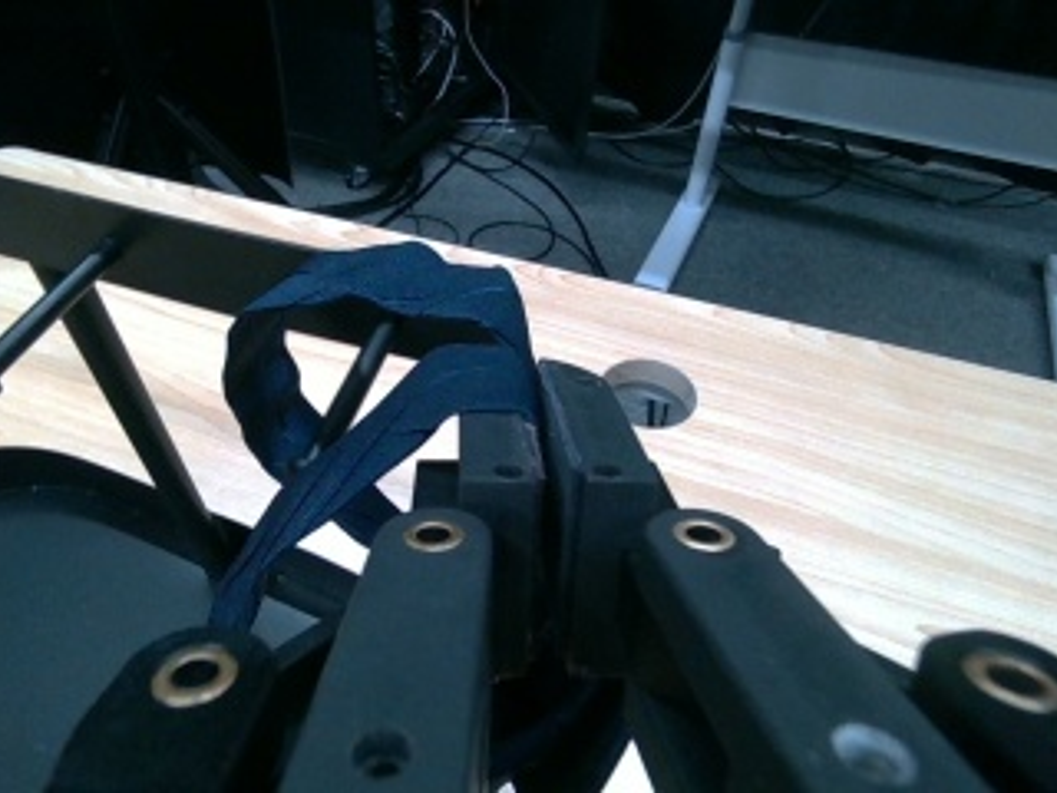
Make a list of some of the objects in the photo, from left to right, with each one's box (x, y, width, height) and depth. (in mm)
black cable: [307, 162, 116, 56]; 1717 mm
white metal table leg: [634, 0, 119, 291]; 1553 mm
black cable: [733, 126, 321, 82]; 1759 mm

